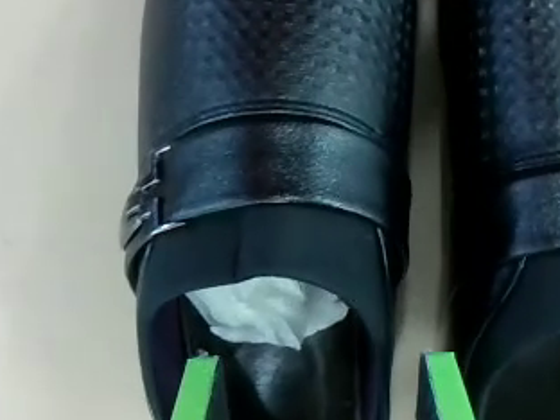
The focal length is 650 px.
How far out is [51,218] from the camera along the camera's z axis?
9.89 inches

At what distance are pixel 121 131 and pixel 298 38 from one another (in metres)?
0.102

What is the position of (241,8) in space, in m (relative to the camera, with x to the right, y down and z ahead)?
(-0.010, -0.052, 0.164)

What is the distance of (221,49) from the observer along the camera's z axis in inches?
6.44

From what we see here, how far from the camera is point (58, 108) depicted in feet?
0.780

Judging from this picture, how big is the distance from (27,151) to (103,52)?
0.051 metres

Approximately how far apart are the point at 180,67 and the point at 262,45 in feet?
0.078

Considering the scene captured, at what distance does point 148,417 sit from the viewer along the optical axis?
0.904ft

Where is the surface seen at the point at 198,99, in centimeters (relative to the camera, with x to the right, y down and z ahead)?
(-2.1, -2.8, 16.4)

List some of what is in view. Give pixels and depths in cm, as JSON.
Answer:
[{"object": "targeted shoe", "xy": [277, 33], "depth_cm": 16.1}]

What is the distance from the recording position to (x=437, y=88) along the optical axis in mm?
224

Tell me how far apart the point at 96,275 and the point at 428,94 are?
0.485 feet

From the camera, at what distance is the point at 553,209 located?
0.150 metres

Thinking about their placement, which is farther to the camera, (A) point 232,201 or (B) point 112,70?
(B) point 112,70

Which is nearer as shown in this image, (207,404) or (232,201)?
(207,404)

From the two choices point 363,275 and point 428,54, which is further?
point 428,54

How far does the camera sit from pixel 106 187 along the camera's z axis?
0.806 ft

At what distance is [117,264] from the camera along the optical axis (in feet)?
0.835
